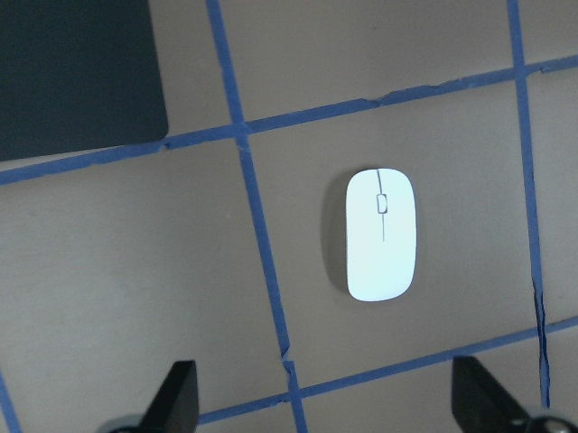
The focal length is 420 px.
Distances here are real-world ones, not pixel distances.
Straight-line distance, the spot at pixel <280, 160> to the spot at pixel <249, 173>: 1.1 inches.
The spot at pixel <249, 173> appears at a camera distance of 13.1 inches.
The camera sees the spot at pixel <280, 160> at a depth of 13.1 inches.
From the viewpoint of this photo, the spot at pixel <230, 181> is 13.0 inches away.
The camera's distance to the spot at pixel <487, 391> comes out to 4.7 inches.
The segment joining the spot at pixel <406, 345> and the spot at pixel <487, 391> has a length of 10.5 inches.
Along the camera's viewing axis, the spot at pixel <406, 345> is 14.8 inches out.
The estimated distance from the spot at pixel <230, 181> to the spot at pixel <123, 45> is 4.9 inches.
